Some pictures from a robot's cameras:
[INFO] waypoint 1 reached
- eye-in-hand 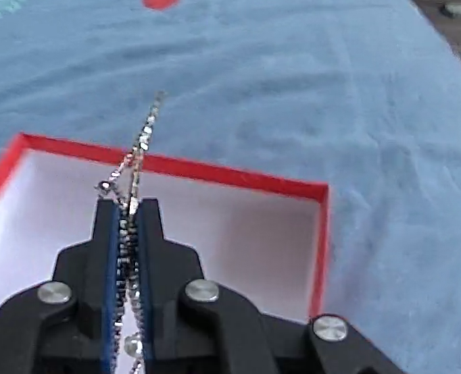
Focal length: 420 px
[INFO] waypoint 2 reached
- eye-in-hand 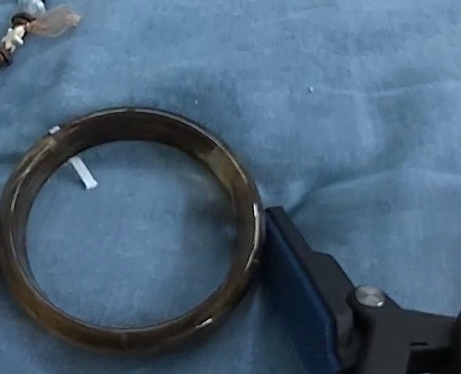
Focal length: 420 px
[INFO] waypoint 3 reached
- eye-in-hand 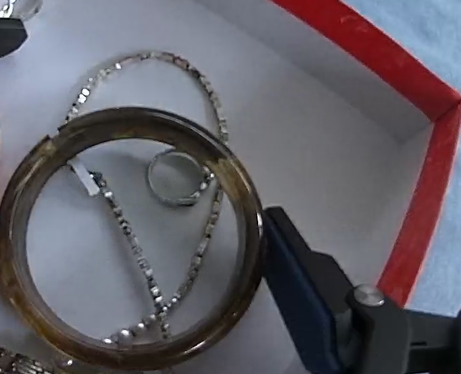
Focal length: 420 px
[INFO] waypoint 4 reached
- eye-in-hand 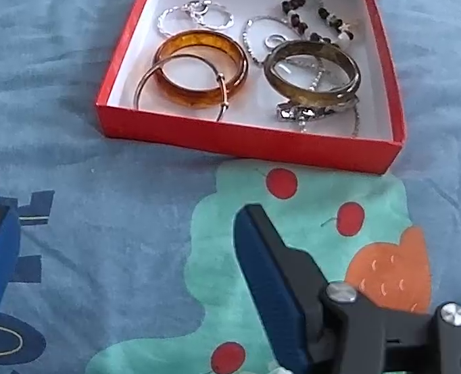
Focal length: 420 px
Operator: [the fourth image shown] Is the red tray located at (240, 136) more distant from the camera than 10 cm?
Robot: yes
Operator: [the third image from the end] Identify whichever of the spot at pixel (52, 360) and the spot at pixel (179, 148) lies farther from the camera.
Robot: spot at pixel (179, 148)
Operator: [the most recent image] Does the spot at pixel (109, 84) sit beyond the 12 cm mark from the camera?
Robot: yes
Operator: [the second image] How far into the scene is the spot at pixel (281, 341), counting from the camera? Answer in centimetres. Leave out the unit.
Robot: 10.2
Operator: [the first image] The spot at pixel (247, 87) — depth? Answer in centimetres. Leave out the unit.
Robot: 33.4
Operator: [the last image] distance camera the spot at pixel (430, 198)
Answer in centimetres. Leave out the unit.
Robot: 26.7
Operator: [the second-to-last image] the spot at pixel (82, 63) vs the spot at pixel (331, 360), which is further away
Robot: spot at pixel (82, 63)
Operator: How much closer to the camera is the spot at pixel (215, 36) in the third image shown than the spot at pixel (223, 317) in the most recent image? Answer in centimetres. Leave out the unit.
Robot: 8.4
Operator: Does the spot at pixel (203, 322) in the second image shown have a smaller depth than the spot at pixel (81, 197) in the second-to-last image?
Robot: yes
